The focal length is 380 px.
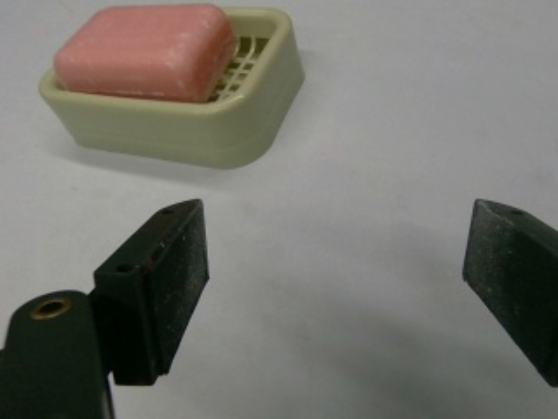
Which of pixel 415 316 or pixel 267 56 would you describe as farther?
pixel 267 56

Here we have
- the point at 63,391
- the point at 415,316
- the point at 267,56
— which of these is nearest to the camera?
the point at 63,391

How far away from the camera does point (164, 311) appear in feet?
0.243

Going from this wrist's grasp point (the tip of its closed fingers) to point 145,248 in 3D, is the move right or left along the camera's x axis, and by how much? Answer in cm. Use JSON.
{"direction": "left", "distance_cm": 4.2}

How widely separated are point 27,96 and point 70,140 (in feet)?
0.233

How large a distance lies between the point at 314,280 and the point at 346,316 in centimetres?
1.8

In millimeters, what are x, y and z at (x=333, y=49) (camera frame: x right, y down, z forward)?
(33, -94, 221)

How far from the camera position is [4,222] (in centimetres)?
19.4

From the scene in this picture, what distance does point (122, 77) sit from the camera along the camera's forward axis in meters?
0.176

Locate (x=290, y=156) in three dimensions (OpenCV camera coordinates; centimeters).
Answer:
(0.6, -2.5, 17.9)

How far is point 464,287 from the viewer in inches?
5.00

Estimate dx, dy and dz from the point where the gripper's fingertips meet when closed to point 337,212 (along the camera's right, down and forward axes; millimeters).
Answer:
(8, -5, 44)

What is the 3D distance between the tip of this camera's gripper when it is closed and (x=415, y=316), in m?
0.044

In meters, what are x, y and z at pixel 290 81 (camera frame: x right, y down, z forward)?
(0.006, -0.066, 0.195)

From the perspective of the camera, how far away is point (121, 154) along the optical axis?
0.673 feet

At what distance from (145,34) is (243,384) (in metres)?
0.158

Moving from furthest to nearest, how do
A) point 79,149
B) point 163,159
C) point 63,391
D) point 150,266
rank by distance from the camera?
point 79,149 > point 163,159 > point 150,266 > point 63,391

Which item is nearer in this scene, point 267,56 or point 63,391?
point 63,391

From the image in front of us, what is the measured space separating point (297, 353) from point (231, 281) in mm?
38

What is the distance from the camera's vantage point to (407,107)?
0.596 feet

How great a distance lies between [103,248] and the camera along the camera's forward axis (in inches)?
6.74

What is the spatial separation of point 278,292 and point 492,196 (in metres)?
0.092

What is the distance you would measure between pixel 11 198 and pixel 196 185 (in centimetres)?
10.1

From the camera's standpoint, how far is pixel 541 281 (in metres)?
0.069

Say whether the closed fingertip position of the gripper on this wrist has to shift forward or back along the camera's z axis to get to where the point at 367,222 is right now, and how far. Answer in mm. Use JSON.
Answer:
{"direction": "forward", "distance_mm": 38}

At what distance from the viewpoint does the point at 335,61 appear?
0.703 feet

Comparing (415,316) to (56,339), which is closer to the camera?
(56,339)
